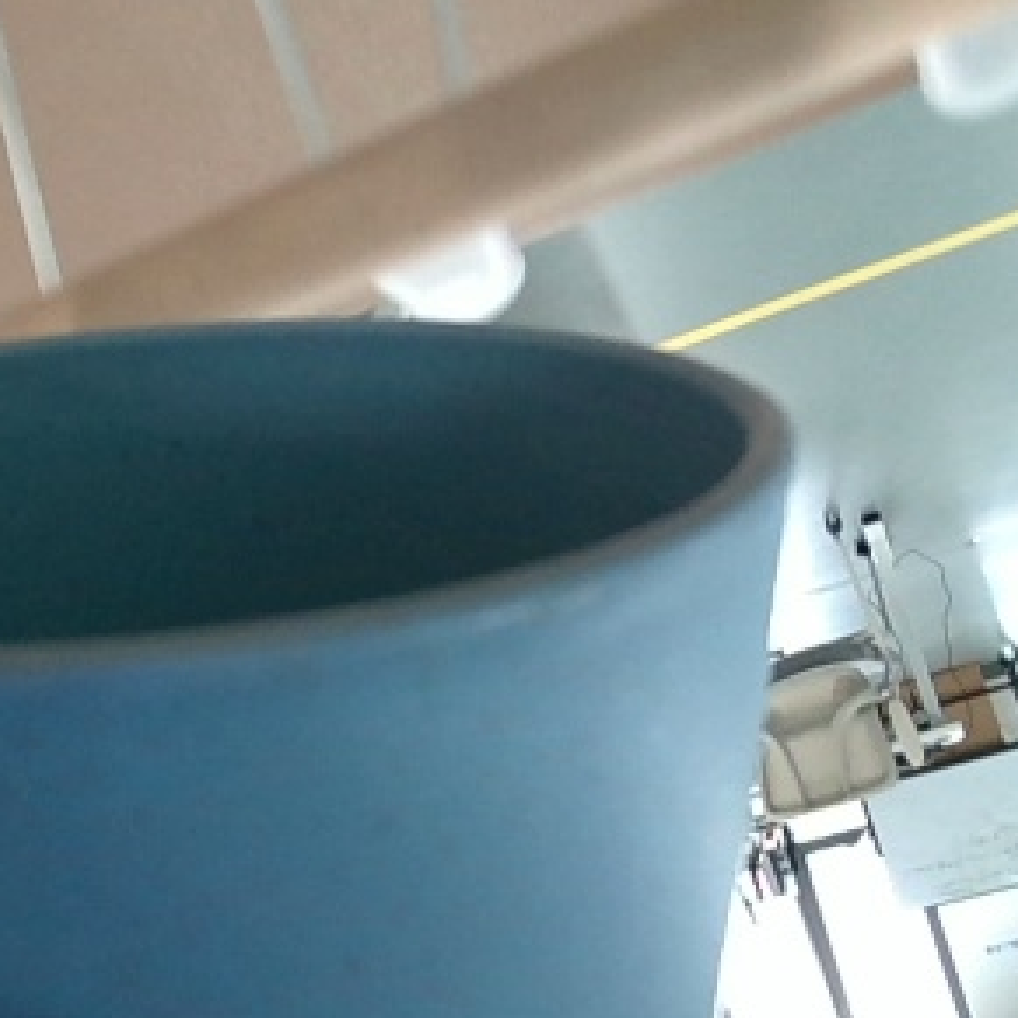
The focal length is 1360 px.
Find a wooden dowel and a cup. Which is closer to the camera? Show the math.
Wooden dowel: at (711, 78), depth ≈ 12.7 cm
Cup: at (117, 942), depth ≈ 6.6 cm
Depths: 6.6 < 12.7
Closer to the camera: cup
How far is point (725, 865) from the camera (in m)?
0.086
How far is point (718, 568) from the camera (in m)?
0.072
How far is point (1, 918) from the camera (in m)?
0.065
